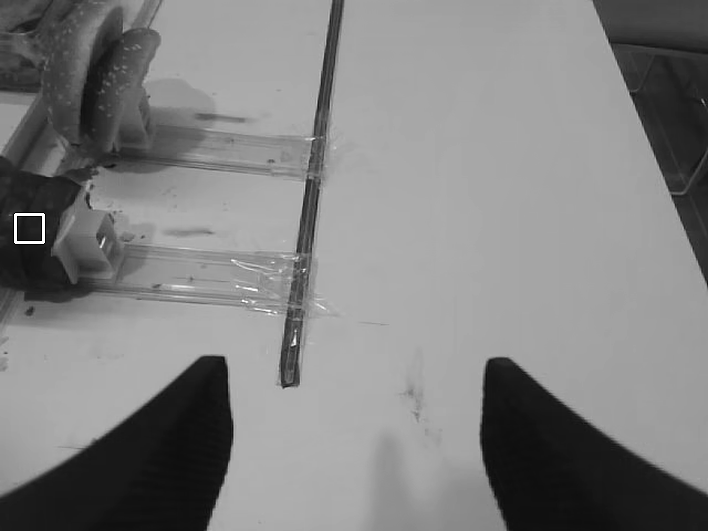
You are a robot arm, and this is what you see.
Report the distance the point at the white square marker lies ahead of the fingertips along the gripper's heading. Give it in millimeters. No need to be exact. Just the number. 161
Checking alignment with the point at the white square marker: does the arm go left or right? left
